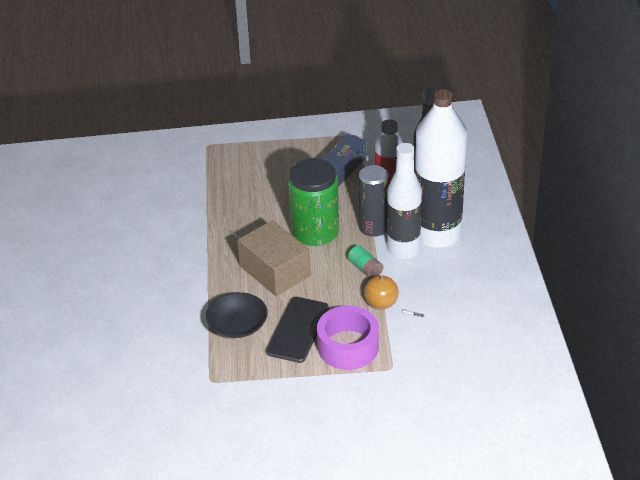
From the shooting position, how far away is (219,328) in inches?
92.30

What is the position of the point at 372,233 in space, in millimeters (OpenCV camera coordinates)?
(96, -12, 2505)

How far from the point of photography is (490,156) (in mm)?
2681

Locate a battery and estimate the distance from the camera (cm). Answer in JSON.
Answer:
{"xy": [365, 261], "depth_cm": 242.3}

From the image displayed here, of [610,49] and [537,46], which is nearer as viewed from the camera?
[610,49]

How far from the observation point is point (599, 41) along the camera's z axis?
243.8 centimetres

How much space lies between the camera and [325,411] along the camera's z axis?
2209 mm

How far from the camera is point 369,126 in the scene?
2.764 metres

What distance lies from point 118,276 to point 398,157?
21.68 inches

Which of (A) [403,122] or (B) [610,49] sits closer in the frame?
(B) [610,49]

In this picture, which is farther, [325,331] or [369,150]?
[369,150]

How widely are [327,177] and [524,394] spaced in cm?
52.1

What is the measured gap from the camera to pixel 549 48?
4435 millimetres

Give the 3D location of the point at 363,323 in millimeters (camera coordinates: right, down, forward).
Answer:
(74, 141, 2312)

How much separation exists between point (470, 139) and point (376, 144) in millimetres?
257

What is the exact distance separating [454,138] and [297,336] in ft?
1.414

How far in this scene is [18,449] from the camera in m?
2.168

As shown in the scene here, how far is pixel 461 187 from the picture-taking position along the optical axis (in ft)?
7.940
